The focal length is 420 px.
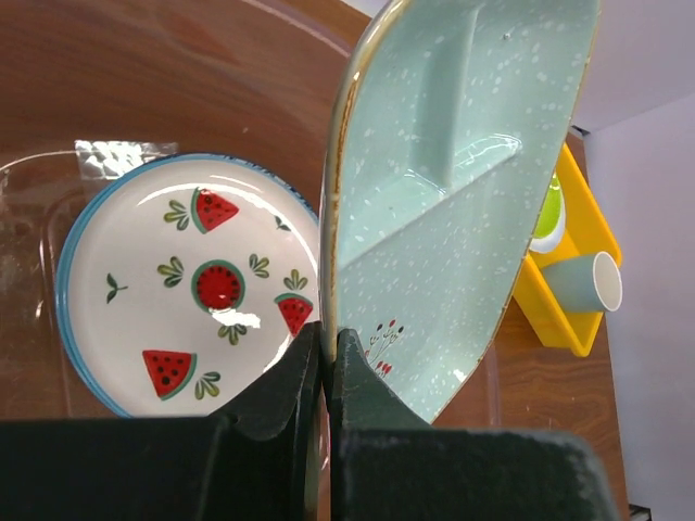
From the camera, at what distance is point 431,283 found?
0.20 meters

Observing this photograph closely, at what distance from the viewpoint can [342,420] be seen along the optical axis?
0.230 ft

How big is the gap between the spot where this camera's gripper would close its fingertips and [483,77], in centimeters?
10.6

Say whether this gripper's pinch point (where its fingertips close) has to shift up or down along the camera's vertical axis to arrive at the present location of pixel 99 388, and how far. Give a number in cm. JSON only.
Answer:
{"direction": "down", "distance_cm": 5.0}

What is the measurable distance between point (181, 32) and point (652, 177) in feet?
2.76

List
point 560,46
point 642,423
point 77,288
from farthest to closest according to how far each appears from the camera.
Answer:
point 642,423 → point 77,288 → point 560,46

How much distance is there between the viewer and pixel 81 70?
0.32 metres

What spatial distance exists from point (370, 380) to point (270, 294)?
258 millimetres

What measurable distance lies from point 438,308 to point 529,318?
455 mm

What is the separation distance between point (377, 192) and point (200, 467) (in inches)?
4.58

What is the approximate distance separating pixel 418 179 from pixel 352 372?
0.270ft

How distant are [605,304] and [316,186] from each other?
41.4 centimetres

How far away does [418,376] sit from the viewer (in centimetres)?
23.2

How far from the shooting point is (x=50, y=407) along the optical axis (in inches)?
10.94

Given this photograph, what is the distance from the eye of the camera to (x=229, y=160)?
339mm

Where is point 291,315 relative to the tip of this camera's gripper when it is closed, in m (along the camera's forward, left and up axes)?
(0.201, 0.044, -0.018)

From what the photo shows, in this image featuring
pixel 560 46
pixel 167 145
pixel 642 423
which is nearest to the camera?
pixel 560 46

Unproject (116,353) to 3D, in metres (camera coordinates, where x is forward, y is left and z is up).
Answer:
(0.266, 0.151, -0.057)

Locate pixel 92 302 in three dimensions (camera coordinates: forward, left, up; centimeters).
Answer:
(26.2, 16.3, -2.4)

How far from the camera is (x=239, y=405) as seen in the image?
7.9 centimetres

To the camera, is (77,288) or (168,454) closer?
(168,454)

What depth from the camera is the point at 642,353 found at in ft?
2.56

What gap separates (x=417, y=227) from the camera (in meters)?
0.16

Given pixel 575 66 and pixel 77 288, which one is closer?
pixel 575 66

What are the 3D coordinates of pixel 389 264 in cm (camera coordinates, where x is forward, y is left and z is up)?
(15.7, -1.3, 0.0)

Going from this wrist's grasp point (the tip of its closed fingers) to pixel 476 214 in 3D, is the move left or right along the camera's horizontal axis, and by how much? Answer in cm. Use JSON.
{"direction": "right", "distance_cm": 6.3}

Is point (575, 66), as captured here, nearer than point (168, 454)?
No
